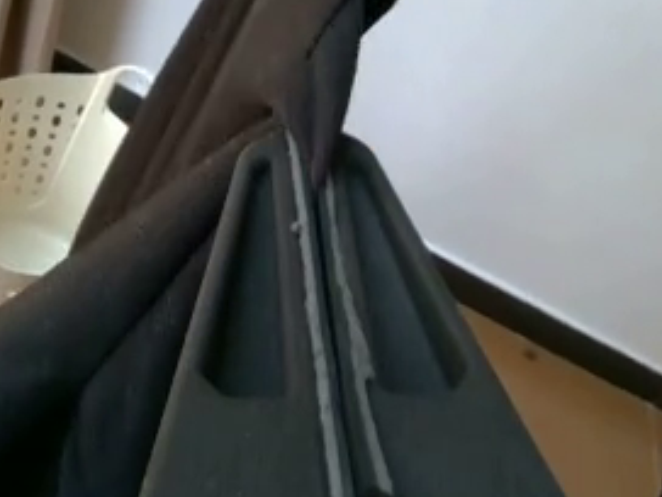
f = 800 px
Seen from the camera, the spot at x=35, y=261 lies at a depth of 1.31 m.
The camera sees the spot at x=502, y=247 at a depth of 1.60 m.
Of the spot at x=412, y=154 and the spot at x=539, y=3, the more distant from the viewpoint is the spot at x=412, y=154.
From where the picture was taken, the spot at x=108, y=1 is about 1.44 m away.
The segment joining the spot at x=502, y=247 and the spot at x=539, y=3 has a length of 0.50 m.
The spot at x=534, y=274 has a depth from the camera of 1.62 m.
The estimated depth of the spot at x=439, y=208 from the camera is 1.58 m.
